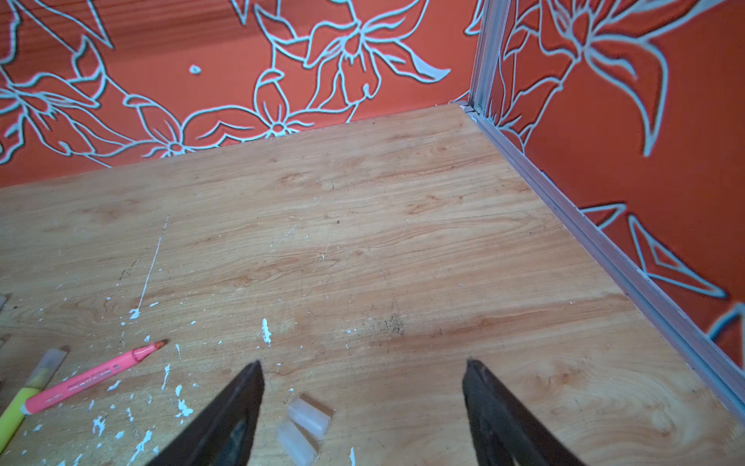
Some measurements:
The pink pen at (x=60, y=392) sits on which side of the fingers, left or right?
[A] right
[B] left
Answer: B
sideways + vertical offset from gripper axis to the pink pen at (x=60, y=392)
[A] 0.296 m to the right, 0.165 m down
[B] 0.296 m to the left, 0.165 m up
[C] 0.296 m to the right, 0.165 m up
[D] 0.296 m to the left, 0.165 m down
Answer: D
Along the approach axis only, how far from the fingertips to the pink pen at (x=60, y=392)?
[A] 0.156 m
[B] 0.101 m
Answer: B
